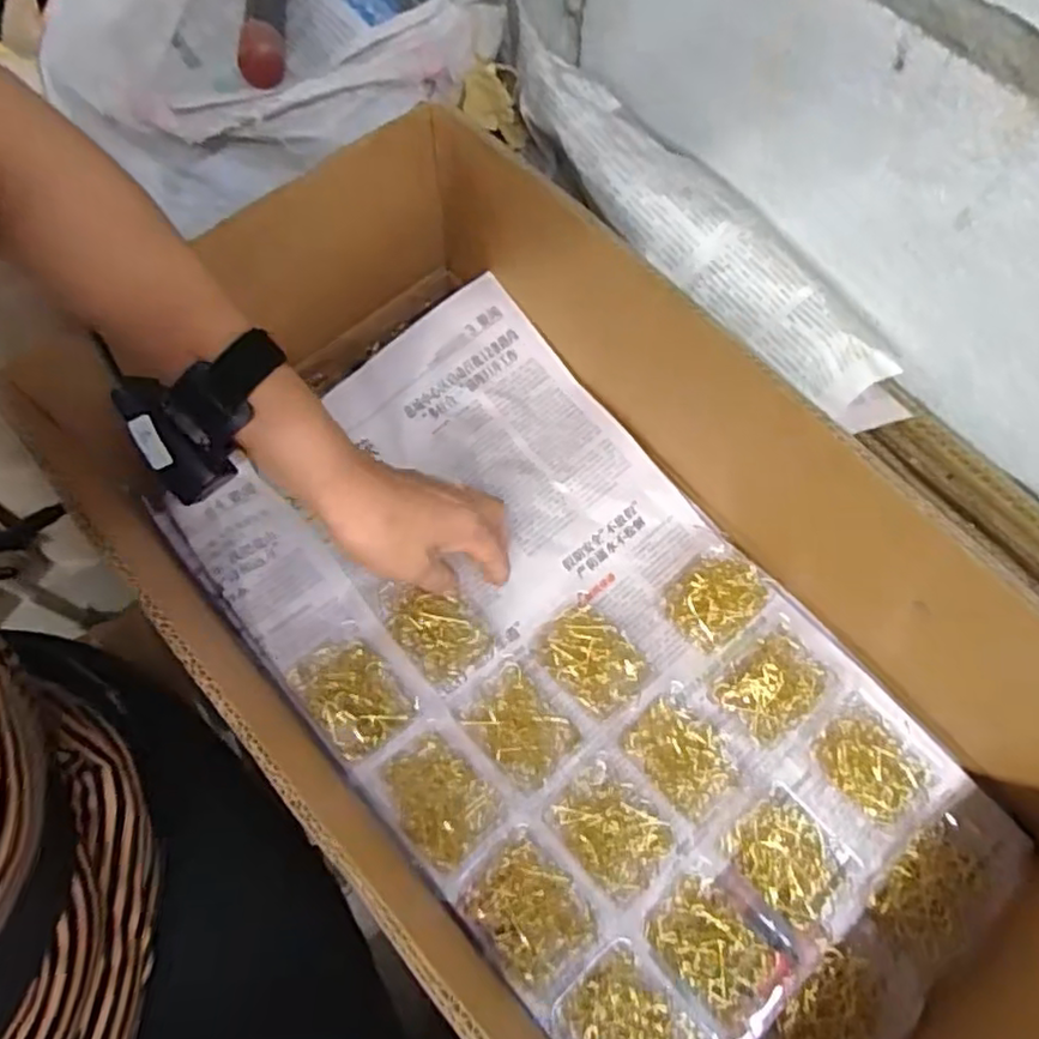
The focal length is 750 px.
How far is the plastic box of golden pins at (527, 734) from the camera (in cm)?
48.2
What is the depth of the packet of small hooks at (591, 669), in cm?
49.7
